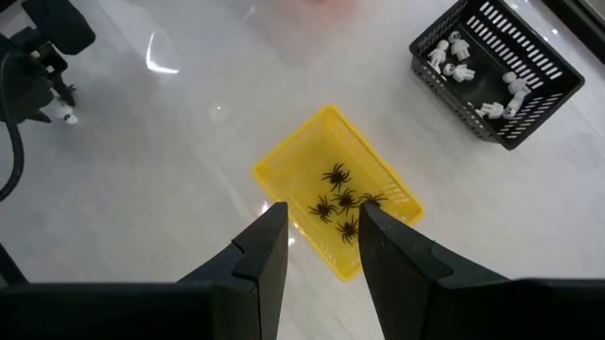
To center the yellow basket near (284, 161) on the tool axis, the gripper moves 3cm left and 6cm down.
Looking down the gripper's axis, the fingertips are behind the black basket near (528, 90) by 28cm.
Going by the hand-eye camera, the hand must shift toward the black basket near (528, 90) up.
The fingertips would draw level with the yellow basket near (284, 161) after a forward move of 25cm.
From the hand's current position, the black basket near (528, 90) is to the right.
